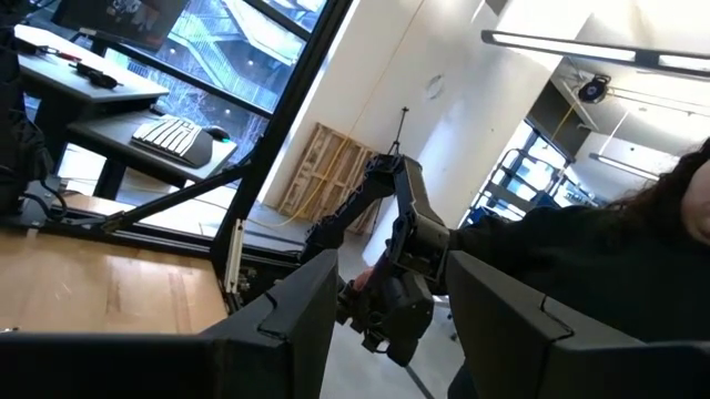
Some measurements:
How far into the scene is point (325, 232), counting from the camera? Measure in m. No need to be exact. About 0.91 metres from the camera.
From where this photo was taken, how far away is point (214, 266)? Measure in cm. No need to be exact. It's about 77 centimetres away.
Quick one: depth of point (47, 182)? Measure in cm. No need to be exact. Roughly 68 centimetres from the viewpoint.
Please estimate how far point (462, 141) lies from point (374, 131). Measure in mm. About 873 millimetres.
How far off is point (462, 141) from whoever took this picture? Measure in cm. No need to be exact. 352 centimetres.
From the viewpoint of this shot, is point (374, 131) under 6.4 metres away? yes
